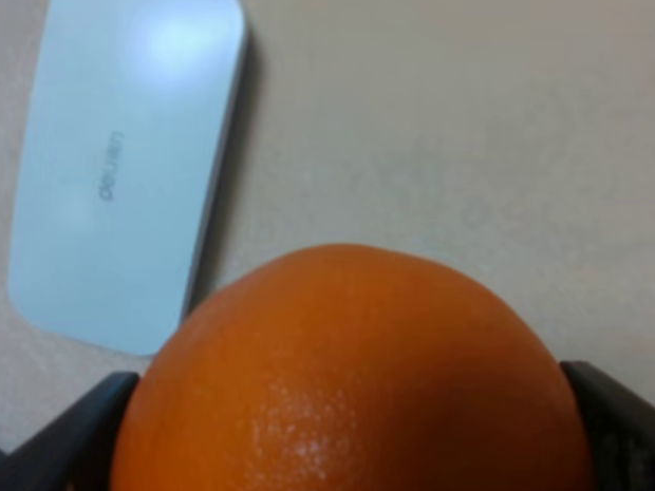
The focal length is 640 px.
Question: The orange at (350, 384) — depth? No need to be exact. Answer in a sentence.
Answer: I'd say 3 inches.

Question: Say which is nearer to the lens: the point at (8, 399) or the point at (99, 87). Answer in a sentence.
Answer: Pretty sure it's the point at (99, 87).

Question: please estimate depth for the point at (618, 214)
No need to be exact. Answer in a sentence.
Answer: I'd estimate 9 inches.

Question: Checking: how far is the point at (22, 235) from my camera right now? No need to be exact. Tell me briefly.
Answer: About 9 inches from the camera.

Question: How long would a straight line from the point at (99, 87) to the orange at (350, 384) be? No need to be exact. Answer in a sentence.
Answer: That's roughly 6 inches.

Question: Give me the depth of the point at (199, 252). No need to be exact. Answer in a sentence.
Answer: It's roughly 9 inches from the lens.

